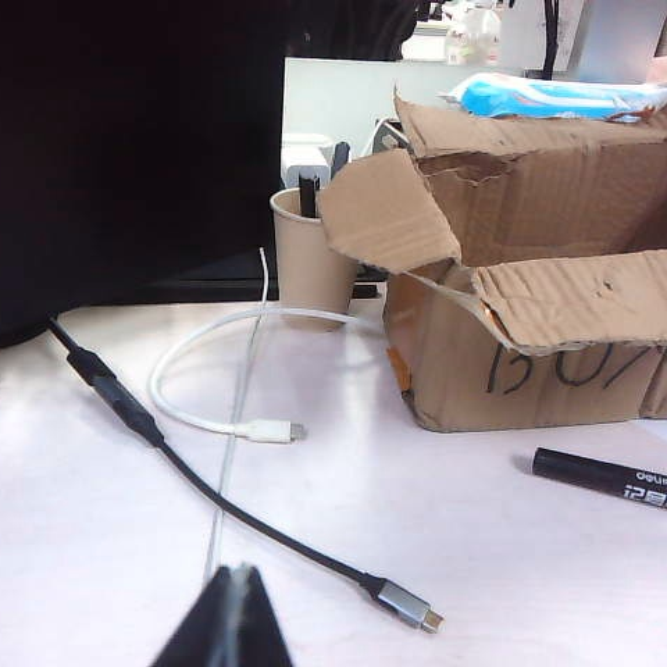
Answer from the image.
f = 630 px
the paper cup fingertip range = 36.8 cm.
